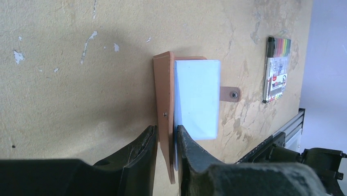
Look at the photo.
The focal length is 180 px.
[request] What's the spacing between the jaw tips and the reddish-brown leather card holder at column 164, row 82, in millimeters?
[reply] approx. 41 mm
